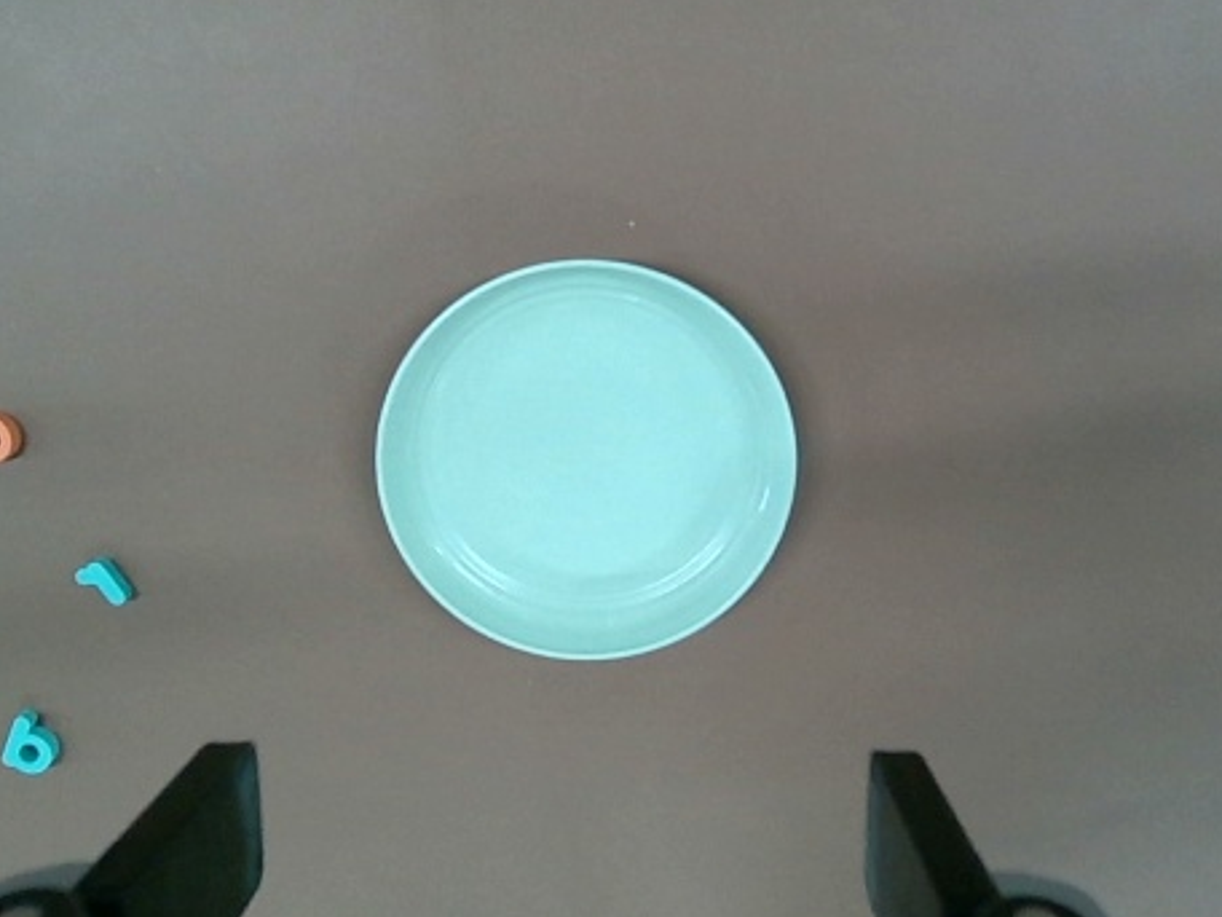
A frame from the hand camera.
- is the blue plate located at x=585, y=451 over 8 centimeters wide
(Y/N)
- Y
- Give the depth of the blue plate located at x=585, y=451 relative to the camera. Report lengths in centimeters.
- 50.9 centimeters
